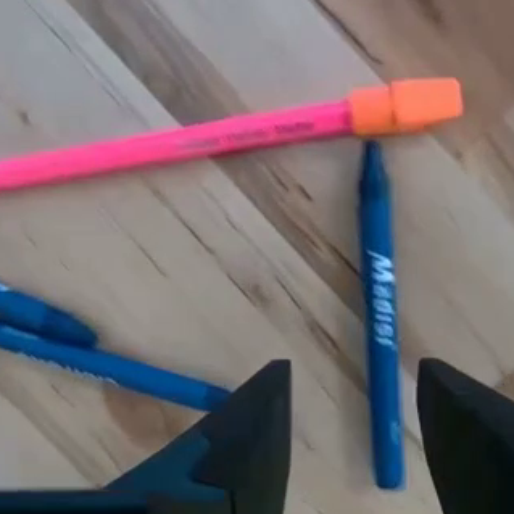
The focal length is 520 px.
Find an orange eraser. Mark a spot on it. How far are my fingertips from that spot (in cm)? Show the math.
Where the fingertips would meet: at (363, 380), depth ≈ 10.9 cm
Orange eraser: at (400, 107), depth ≈ 12.2 cm
Ahead = object depth - fingertip depth = 12.2 - 10.9 = 1.3 cm
Right of the fingertips ≈ 1.0 cm
Down from the fingertips ≈ -6.2 cm
Distance = √(ahead² + right² + down²) = √(1.3² + 1.0² + (-6.2)²) = 6.4 cm
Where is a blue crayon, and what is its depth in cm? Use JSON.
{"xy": [13, 305], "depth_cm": 14.5}
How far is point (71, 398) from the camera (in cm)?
15.4
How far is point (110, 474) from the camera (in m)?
0.16
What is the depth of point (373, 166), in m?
0.13
